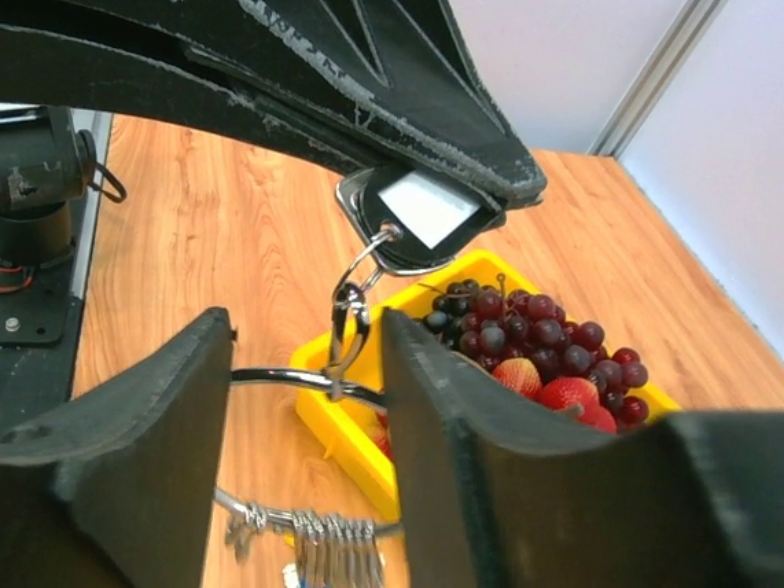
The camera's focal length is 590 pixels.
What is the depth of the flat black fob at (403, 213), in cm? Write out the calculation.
Real size: about 2.2 cm
Edge pixels: (361, 189), (463, 247)
Size in pixels = sqrt((463 - 361)^2 + (247 - 189)^2) = 117 px
Depth = focal length * real size / size in pixels = 590 * 2.2 / 117 = 11.1 cm
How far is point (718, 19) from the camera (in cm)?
74.0
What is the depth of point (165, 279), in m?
0.52
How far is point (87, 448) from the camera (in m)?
0.07
